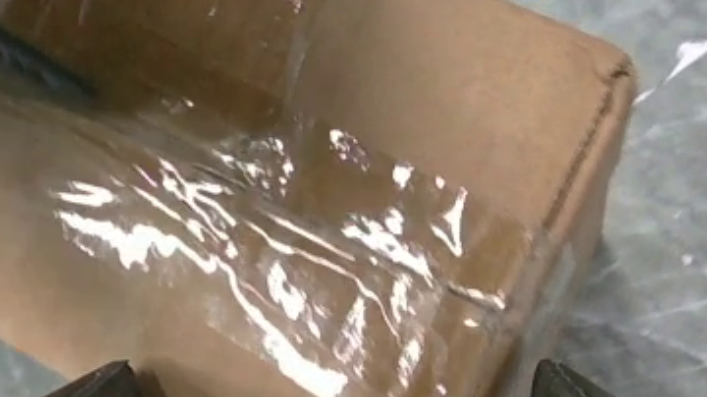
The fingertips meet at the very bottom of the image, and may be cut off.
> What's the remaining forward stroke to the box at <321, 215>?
18 mm
